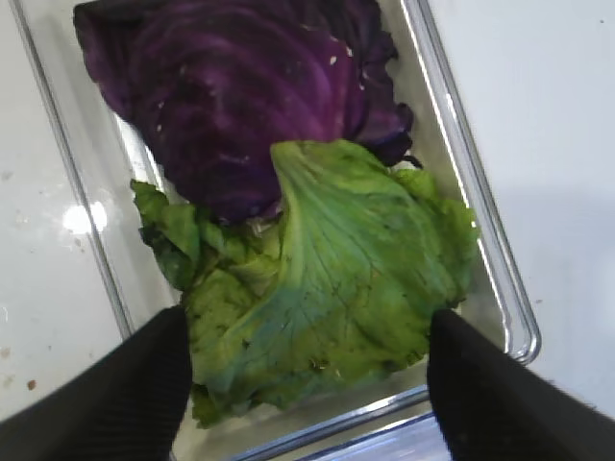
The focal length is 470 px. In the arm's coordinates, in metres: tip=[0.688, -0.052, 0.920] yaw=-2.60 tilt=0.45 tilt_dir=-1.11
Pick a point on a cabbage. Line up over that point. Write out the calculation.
Cabbage: at (216, 81)
Where the gripper would land: (301, 314)
Gap right in the picture ≈ -0.032 m
Gap up in the picture ≈ 0.083 m
Picture right, in the arm's axes = (cos(yaw), sin(yaw)) = (cos(-2.60), sin(-2.60)) = (-0.857, -0.516)
Picture up, in the arm's axes = (-sin(yaw), cos(yaw)) = (0.516, -0.857)
Move = gap right · picture right + gap up · picture up = -0.032 · (-0.857, -0.516) + 0.083 · (0.516, -0.857) = (0.070, -0.055) m
Goal = tip + move = (0.688, -0.052) + (0.070, -0.055) = (0.758, -0.107) m
Length of the move = √(0.070² + (-0.055)²) = 0.089 m
Lined up to begin with (within 0.02 m)? 0.089 ≥ 0.02, so no
